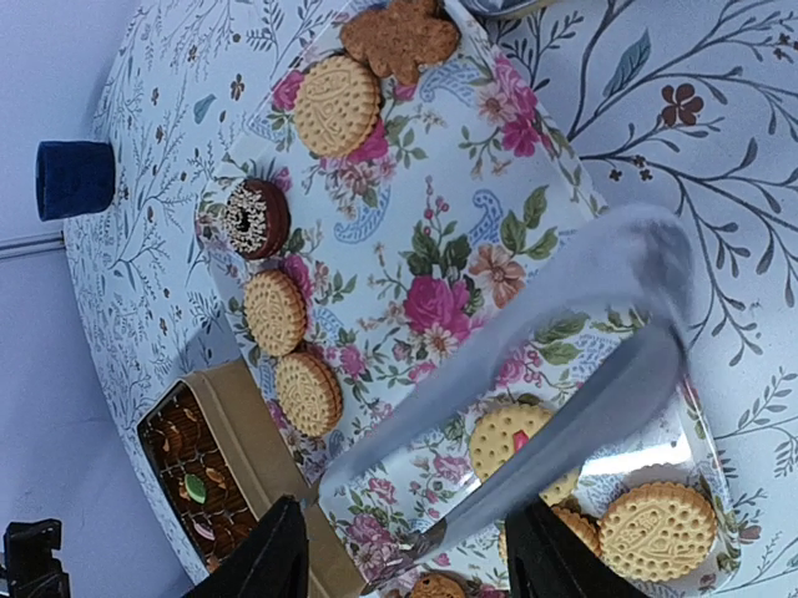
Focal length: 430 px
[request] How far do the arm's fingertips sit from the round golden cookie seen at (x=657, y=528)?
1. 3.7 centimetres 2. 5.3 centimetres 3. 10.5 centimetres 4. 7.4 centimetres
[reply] 3. 10.5 centimetres
